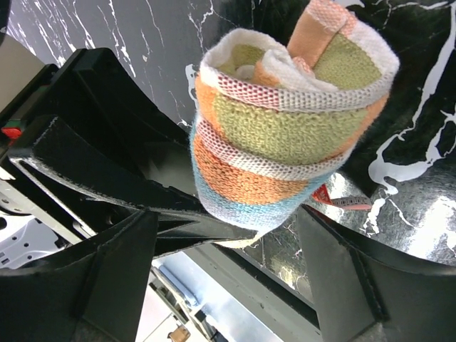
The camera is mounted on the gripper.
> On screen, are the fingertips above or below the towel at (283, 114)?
Below.
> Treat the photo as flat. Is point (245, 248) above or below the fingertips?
Below.
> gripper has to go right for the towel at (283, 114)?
Yes.
